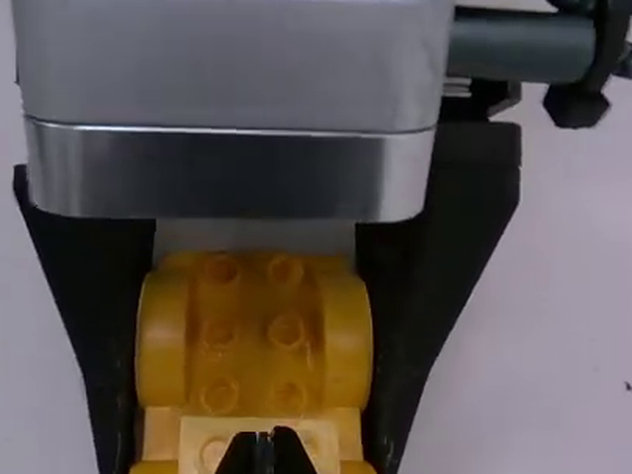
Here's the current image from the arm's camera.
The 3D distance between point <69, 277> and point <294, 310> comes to 5.1 centimeters.
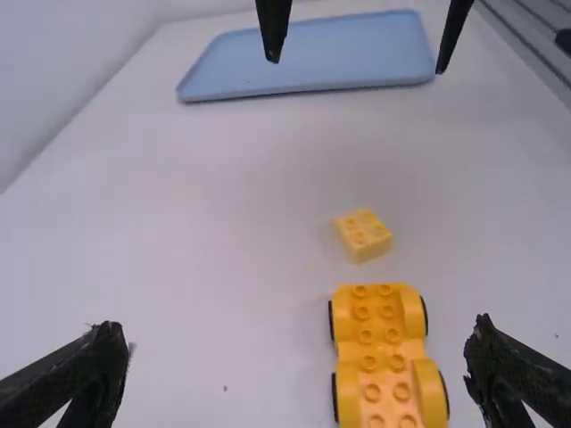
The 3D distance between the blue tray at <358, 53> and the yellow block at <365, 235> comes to 38.3 centimeters.
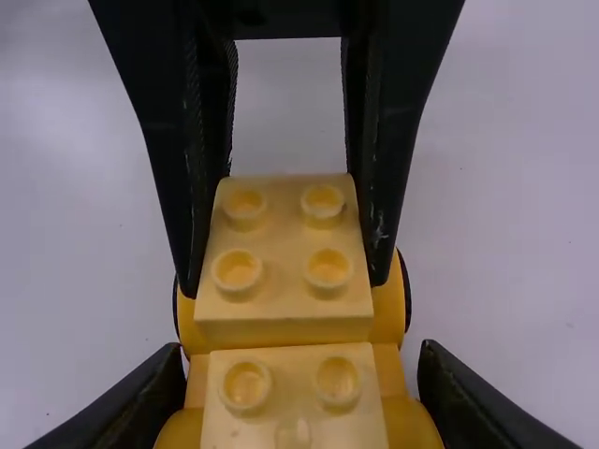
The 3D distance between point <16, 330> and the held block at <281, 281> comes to 10.3 centimeters.
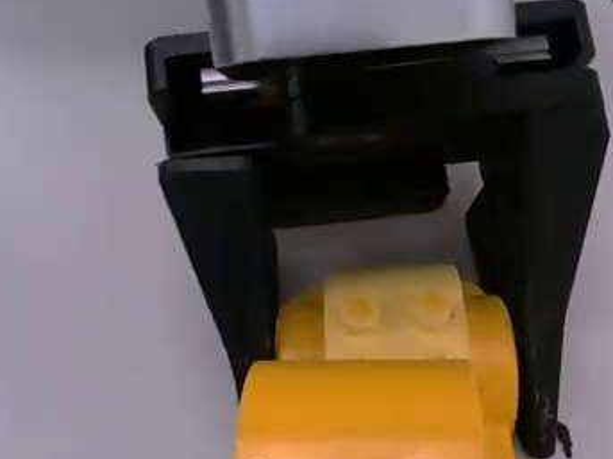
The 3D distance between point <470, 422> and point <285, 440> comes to 2.3 centimeters.
